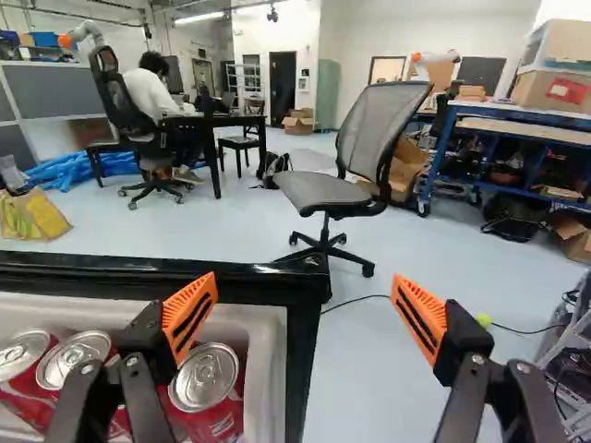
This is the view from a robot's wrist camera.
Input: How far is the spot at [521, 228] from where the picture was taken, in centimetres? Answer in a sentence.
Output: The camera is separated from the spot at [521, 228] by 187.3 centimetres.
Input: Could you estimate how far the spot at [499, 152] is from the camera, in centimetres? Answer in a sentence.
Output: The depth of the spot at [499, 152] is 203.9 centimetres.
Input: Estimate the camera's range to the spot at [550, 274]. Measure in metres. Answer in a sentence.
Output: The z-distance from the camera to the spot at [550, 274] is 1.493 metres.
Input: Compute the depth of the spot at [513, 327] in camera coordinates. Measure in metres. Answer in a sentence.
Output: The distance between the lens and the spot at [513, 327] is 1.114 metres.
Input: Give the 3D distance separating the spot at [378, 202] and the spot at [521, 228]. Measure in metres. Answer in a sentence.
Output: The spot at [378, 202] and the spot at [521, 228] sit about 1.687 metres from each other.
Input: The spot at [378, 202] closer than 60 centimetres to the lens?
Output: No.
